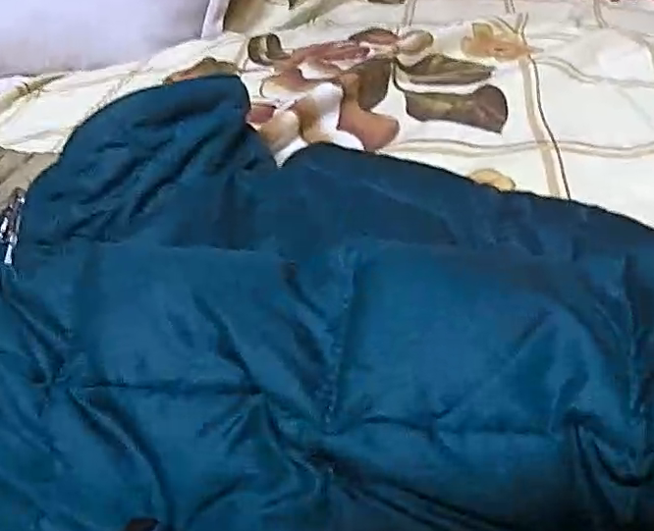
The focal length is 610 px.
For this image, determine the depth of pixel <86, 410>. (in cm)
12.4
What is the direct line distance between pixel <86, 410> and pixel <158, 59>? (in cm)
42.0
How far away does pixel <622, 35> sit from the point where this was shot? (in cm)
41.0
Guess how far pixel <652, 368> is from the lens. (in cm)
11.1
